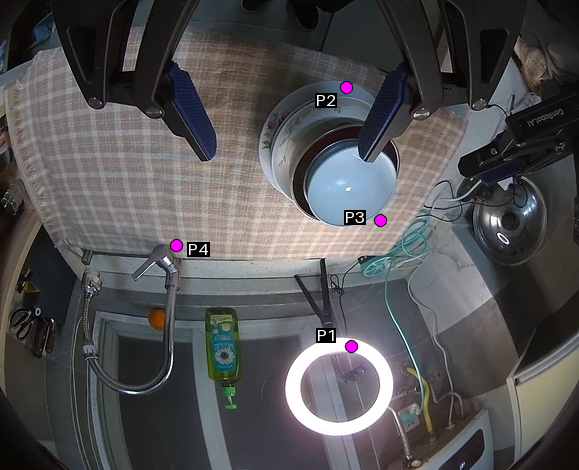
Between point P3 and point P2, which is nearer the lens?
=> point P2
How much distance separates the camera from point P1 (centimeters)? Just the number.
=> 47.9
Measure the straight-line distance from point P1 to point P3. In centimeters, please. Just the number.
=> 32.2
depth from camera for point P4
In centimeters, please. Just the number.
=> 43.1
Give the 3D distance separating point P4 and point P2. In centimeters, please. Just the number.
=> 42.6
